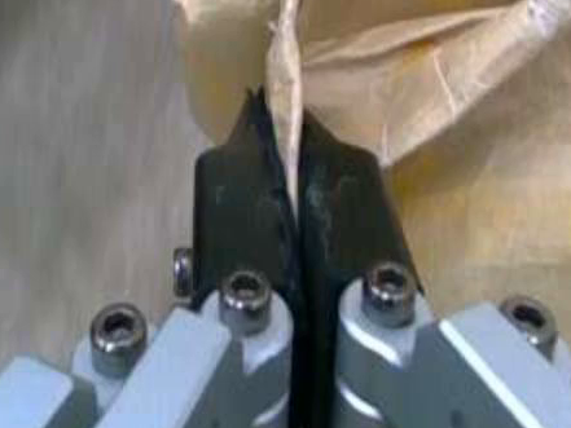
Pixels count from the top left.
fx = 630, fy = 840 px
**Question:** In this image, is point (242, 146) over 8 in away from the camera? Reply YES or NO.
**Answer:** NO

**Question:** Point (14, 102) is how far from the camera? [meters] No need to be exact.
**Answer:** It's roughly 0.36 m from the lens.

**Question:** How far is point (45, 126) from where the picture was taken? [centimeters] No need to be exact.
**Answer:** I'd estimate 35 cm.

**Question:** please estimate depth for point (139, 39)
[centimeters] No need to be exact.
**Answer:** About 39 cm from the camera.

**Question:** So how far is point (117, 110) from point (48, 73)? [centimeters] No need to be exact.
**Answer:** Straight line: 5 cm.

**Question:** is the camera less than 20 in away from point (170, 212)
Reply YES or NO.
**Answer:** YES

